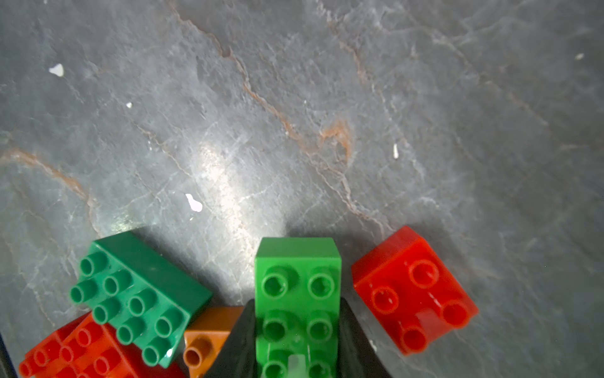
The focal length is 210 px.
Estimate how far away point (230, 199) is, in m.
0.111
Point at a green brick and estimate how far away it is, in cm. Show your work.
Location: (141, 295)
Opposite edges: (84, 257), (183, 331)
Span in the image = sqrt((183 - 84)**2 + (331 - 257)**2) = 124 px
Physical span ~ 6.1 cm
Depth = focal length * physical span / span in the image = 210 * 6.1 / 124 = 10.3 cm
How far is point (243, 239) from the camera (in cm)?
11.1
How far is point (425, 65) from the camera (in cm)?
9.0
